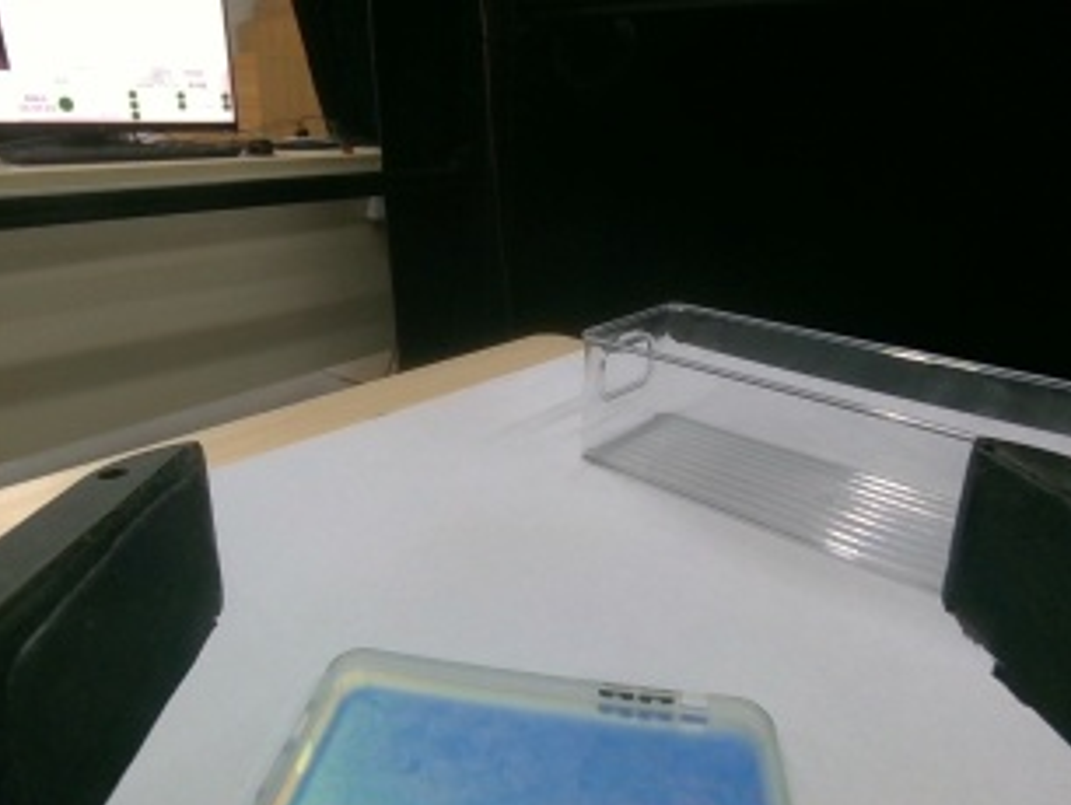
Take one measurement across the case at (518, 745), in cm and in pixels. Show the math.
Real size: about 15.1 cm
Opposite edges: (288, 745), (775, 745)
Size in the image = 775 - 288 = 487 px
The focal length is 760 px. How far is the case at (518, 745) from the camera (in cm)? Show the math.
Depth = focal length * real size / size in the image = 760 * 15.1 / 487 = 23.6 cm
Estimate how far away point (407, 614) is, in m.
0.295
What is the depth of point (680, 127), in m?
1.128
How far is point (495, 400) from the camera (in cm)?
50.5
